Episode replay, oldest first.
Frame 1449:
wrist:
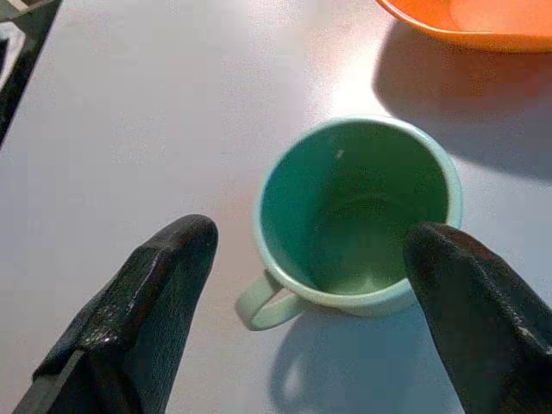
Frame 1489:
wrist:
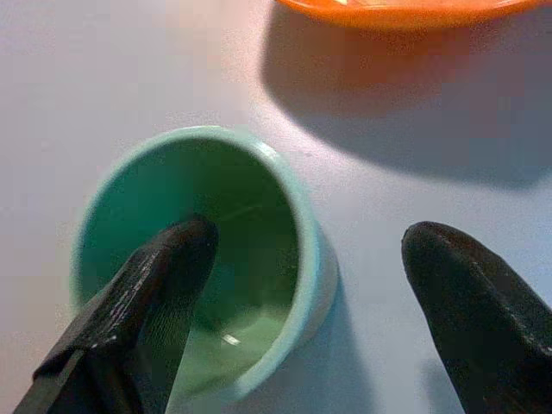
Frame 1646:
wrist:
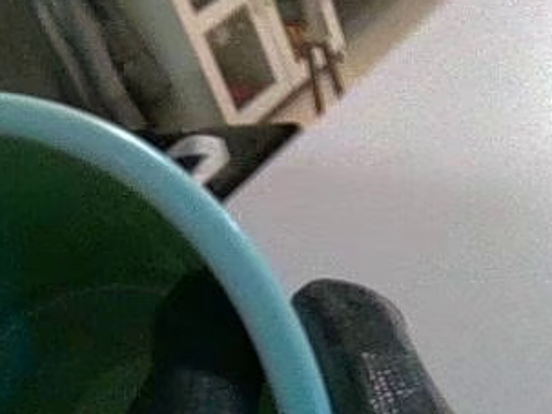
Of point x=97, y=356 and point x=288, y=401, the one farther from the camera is point x=97, y=356.
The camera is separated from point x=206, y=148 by 0.782 meters.
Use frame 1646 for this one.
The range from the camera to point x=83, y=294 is 0.129 meters.
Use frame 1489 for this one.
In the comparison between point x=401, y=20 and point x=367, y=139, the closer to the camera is point x=401, y=20.
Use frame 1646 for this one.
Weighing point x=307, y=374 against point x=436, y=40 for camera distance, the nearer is point x=307, y=374.
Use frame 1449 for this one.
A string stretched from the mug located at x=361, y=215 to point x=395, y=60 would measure 0.130 meters.
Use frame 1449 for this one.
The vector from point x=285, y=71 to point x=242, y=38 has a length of 0.071 meters.
